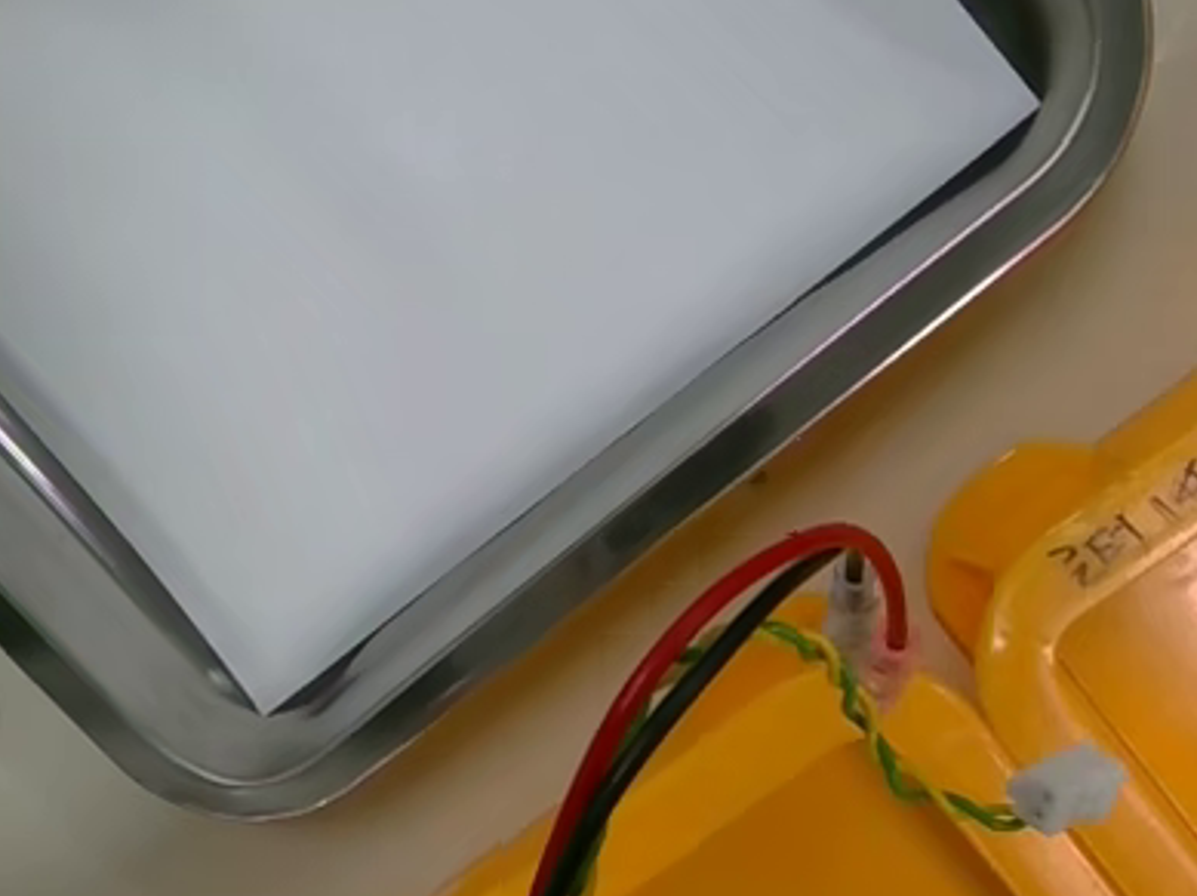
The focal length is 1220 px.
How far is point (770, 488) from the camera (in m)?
0.272
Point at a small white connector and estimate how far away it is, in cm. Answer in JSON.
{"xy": [1044, 786], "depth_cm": 20.9}
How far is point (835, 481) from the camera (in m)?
0.270
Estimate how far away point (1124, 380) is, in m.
0.260
